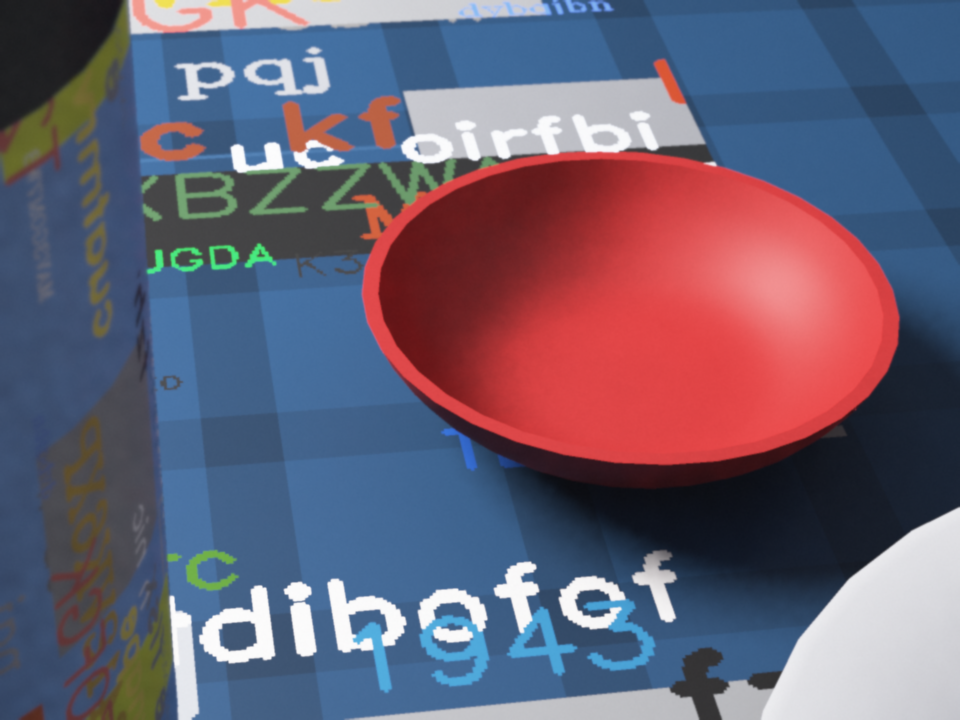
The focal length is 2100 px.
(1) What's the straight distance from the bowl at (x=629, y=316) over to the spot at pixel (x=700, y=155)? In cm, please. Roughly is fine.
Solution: roughly 7 centimetres
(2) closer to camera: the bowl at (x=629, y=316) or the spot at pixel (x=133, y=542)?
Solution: the spot at pixel (x=133, y=542)
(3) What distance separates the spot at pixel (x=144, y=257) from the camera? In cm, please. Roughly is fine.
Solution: roughly 23 centimetres
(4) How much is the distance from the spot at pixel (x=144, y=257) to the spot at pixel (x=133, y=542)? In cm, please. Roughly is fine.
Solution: roughly 3 centimetres
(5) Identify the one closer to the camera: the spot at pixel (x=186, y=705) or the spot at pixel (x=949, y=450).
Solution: the spot at pixel (x=186, y=705)
